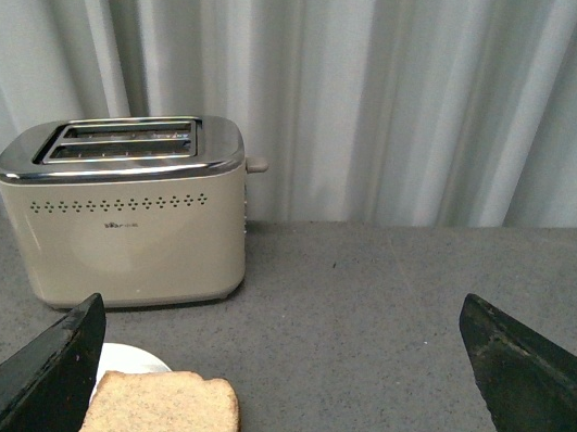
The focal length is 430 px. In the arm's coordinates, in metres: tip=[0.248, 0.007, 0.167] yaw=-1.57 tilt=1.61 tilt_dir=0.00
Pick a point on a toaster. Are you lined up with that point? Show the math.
Toaster: at (124, 215)
Spot straight below the gripper: below the image
Error right in the image ~ -0.125 m
Error up in the image ~ 0.296 m
Image right, in the arm's axes = (cos(yaw), sin(yaw)) = (cos(-1.57), sin(-1.57)) = (0.001, -1.000)
Image up, in the arm's axes = (-sin(yaw), cos(yaw)) = (1.000, 0.001)
Move = error right * image right + error up * image up = -0.125 * (0.001, -1.000) + 0.296 * (1.000, 0.001) = (0.296, 0.125) m
New position = tip + move = (0.248, 0.007) + (0.296, 0.125) = (0.544, 0.132) m
Distance to move = sqrt(0.296**2 + 0.125**2) = 0.321 m
Lined up (within 0.02 m)? 0.321 >= 0.02, so no
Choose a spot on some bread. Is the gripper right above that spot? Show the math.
Bread: at (163, 420)
Spot straight below the gripper: below the image
Error right in the image ~ -0.077 m
Error up in the image ~ 0.153 m
Image right, in the arm's axes = (cos(yaw), sin(yaw)) = (cos(-1.57), sin(-1.57)) = (0.001, -1.000)
Image up, in the arm's axes = (-sin(yaw), cos(yaw)) = (1.000, 0.001)
Move = error right * image right + error up * image up = -0.077 * (0.001, -1.000) + 0.153 * (1.000, 0.001) = (0.153, 0.077) m
New position = tip + move = (0.248, 0.007) + (0.153, 0.077) = (0.401, 0.084) m
Distance to move = sqrt(0.153**2 + 0.077**2) = 0.171 m
Lined up (within 0.02 m)? 0.171 >= 0.02, so no
